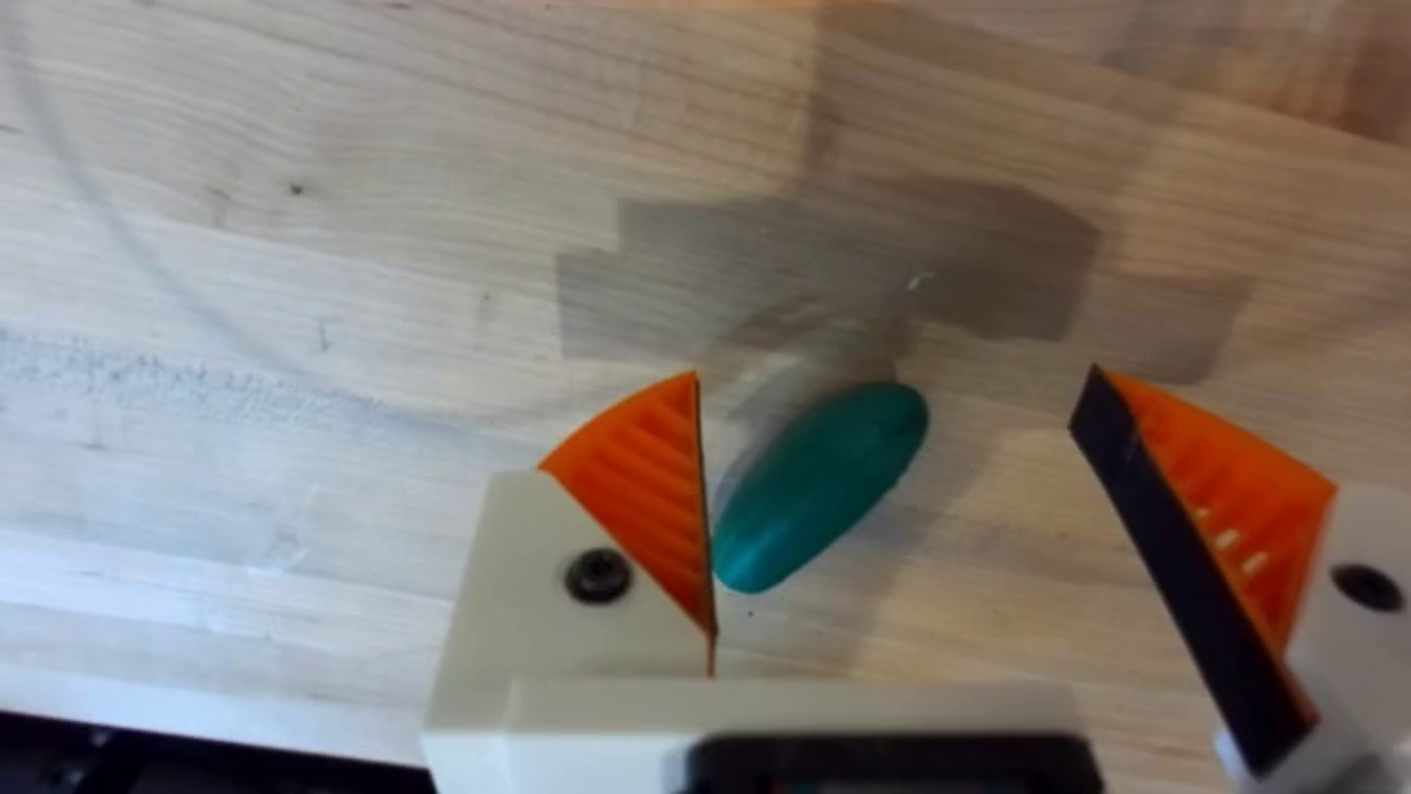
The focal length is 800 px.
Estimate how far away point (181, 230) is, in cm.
20.8
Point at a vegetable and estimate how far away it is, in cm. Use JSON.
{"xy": [821, 486], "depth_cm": 22.2}
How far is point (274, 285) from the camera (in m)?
0.21
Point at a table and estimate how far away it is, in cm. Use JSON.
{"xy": [331, 263], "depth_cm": 21.2}
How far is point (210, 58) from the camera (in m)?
0.18
